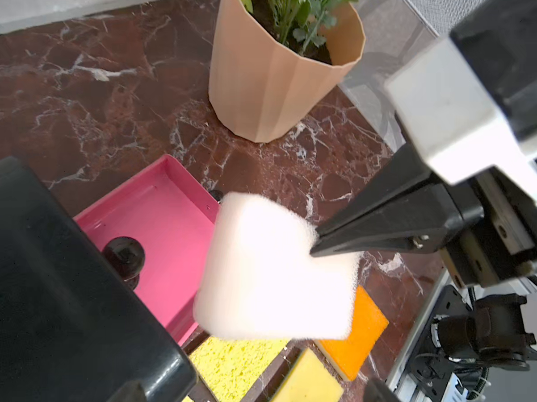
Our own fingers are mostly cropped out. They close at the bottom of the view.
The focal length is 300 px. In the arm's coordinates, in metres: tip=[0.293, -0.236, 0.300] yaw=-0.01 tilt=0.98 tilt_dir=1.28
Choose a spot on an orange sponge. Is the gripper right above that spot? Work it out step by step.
Orange sponge: at (348, 351)
Going straight down, the gripper lands at: (184, 388)
Gap right in the image ≈ 0.258 m
Gap up in the image ≈ 0.039 m
Image right, in the arm's axes = (cos(yaw), sin(yaw)) = (cos(-0.01), sin(-0.01)) = (1.000, -0.010)
Image up, in the arm's axes = (-sin(yaw), cos(yaw)) = (0.010, 1.000)
Move = gap right * image right + gap up * image up = 0.258 * (1.000, -0.010) + 0.039 * (0.010, 1.000) = (0.258, 0.036) m
Target = tip + move = (0.293, -0.236) + (0.258, 0.036) = (0.551, -0.200) m
Length of the move = sqrt(0.258^2 + 0.036^2) = 0.260 m
Lined up (within 0.02 m)? 0.260 >= 0.02, so no
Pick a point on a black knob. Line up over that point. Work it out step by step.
Black knob: at (125, 251)
Going straight down, the gripper lands at: (184, 388)
Gap right in the image ≈ -0.049 m
Gap up in the image ≈ 0.084 m
Image right, in the arm's axes = (cos(yaw), sin(yaw)) = (cos(-0.01), sin(-0.01)) = (1.000, -0.010)
Image up, in the arm's axes = (-sin(yaw), cos(yaw)) = (0.010, 1.000)
Move = gap right * image right + gap up * image up = -0.049 * (1.000, -0.010) + 0.084 * (0.010, 1.000) = (-0.048, 0.084) m
Target = tip + move = (0.293, -0.236) + (-0.048, 0.084) = (0.245, -0.152) m
Length of the move = sqrt((-0.048)^2 + 0.084^2) = 0.097 m
Lined up already (within 0.02 m)? 0.097 >= 0.02, so no
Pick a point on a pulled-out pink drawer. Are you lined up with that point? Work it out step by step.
Pulled-out pink drawer: at (161, 208)
Going straight down, the gripper lands at: (184, 388)
Gap right in the image ≈ -0.020 m
Gap up in the image ≈ 0.198 m
Image right, in the arm's axes = (cos(yaw), sin(yaw)) = (cos(-0.01), sin(-0.01)) = (1.000, -0.010)
Image up, in the arm's axes = (-sin(yaw), cos(yaw)) = (0.010, 1.000)
Move = gap right * image right + gap up * image up = -0.020 * (1.000, -0.010) + 0.198 * (0.010, 1.000) = (-0.018, 0.198) m
Target = tip + move = (0.293, -0.236) + (-0.018, 0.198) = (0.275, -0.038) m
Length of the move = sqrt((-0.018)^2 + 0.198^2) = 0.199 m
Lined up (within 0.02 m)? 0.199 >= 0.02, so no
